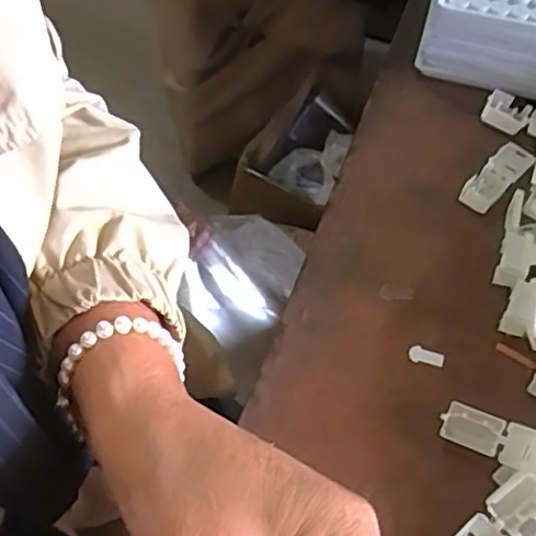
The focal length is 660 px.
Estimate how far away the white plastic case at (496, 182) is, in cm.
38.8
